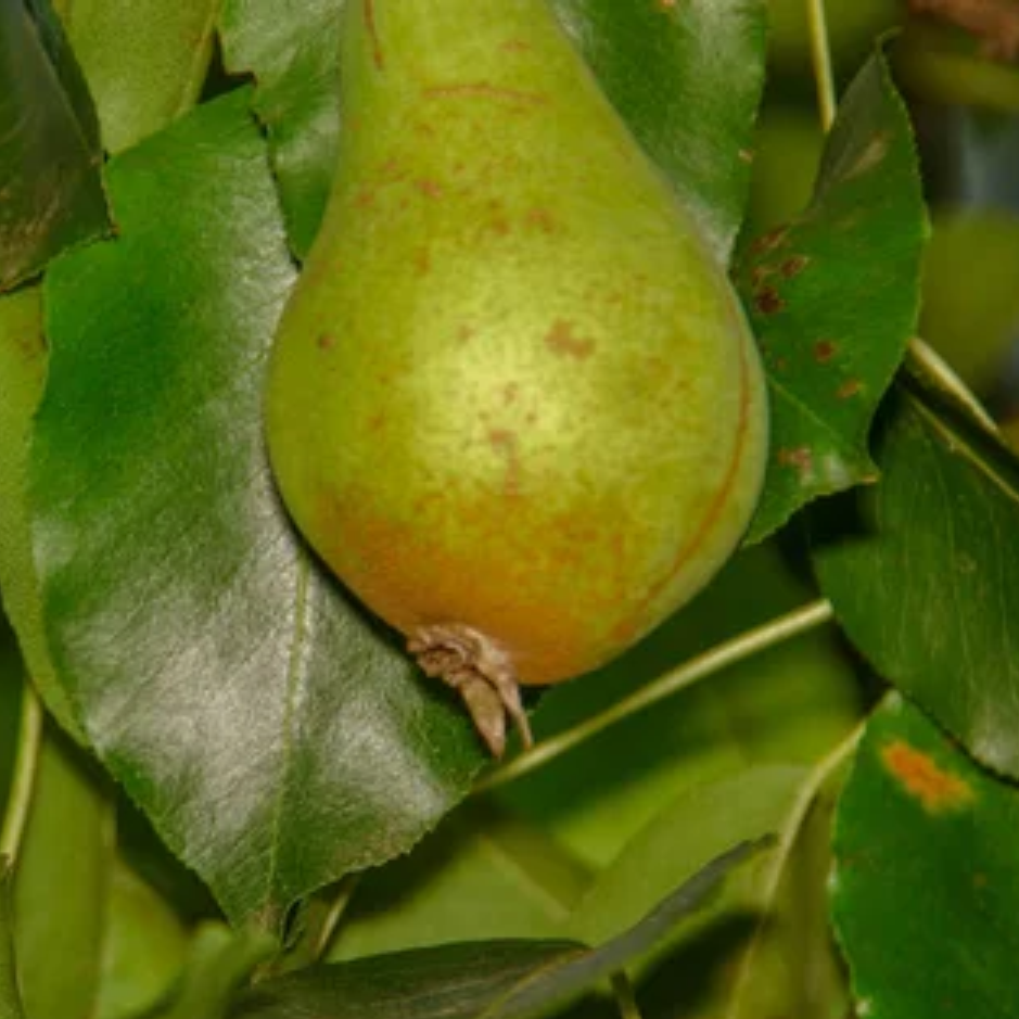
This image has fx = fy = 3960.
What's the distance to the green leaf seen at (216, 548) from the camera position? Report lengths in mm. 460 mm from the camera.
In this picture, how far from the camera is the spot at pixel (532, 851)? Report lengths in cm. It's 53.4 cm away.
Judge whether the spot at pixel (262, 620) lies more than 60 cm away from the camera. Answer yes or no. No.
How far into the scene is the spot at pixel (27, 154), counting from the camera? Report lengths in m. Close to 0.467 m.
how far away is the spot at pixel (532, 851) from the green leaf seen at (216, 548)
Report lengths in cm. Around 9.5 cm.
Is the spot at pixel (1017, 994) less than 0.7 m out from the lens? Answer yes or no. Yes.
